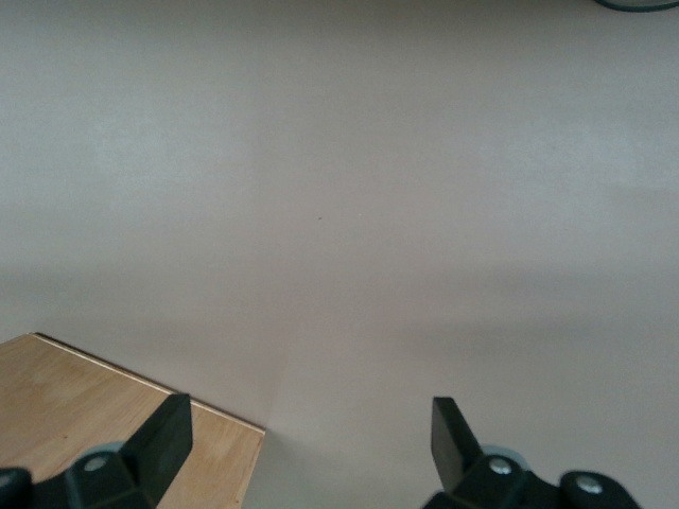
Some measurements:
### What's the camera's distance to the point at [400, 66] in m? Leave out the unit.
0.513

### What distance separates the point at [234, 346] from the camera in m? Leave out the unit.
0.616

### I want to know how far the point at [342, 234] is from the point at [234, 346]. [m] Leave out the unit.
0.231

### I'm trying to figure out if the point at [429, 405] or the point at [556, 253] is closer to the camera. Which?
point at [556, 253]

